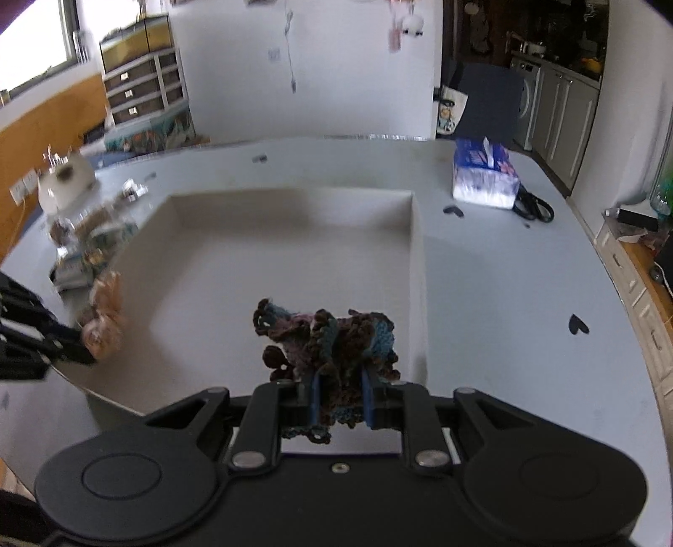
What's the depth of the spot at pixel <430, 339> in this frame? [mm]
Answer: 259
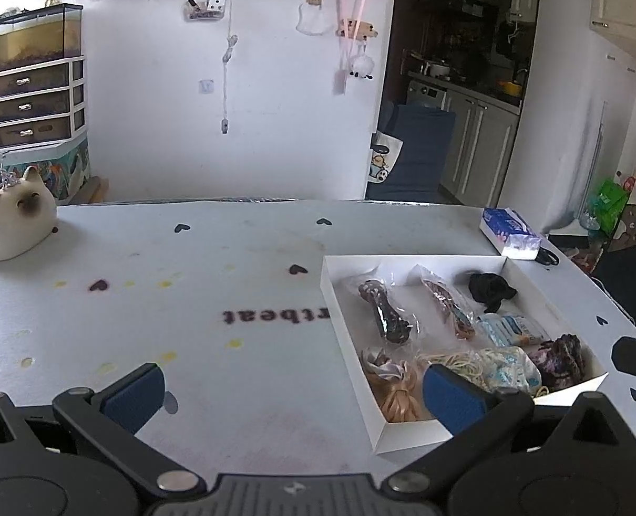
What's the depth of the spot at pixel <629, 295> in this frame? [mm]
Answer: 1408
